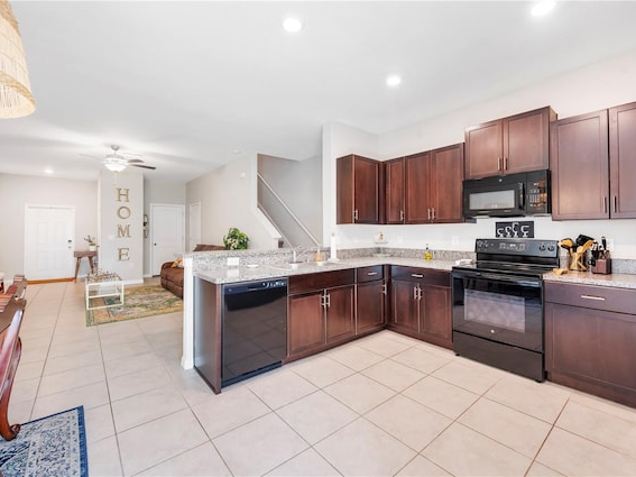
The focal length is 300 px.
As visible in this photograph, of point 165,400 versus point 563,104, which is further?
point 563,104

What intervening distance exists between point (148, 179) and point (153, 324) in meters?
5.50

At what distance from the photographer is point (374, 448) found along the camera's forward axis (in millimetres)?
1809

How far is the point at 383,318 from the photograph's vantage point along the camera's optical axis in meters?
3.77

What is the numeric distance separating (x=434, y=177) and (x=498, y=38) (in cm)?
152

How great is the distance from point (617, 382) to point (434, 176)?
8.08 ft

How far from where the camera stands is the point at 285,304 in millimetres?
2832

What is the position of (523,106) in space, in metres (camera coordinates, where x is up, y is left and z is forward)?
(1.43, -2.22, 3.24)

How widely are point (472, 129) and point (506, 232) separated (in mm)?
1194

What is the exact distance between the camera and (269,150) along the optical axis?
5846mm

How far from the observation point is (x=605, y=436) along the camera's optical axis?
191 centimetres

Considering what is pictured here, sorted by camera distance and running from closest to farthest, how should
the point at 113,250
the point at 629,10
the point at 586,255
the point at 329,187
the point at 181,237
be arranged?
the point at 629,10, the point at 586,255, the point at 329,187, the point at 113,250, the point at 181,237

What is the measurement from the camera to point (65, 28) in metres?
2.28

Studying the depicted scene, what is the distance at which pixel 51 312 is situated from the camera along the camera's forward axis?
4.82m

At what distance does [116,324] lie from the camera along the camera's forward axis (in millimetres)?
4198

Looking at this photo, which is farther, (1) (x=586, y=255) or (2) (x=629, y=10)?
(1) (x=586, y=255)

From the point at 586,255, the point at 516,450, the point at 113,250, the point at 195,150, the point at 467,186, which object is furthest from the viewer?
the point at 113,250

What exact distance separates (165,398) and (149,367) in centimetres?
70

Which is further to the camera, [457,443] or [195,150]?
[195,150]

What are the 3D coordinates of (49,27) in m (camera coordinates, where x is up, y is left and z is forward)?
(1.60, 2.04, 2.27)

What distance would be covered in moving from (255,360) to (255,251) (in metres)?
1.24

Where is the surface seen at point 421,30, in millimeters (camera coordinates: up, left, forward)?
(1621, -806, 2339)

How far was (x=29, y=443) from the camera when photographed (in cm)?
185
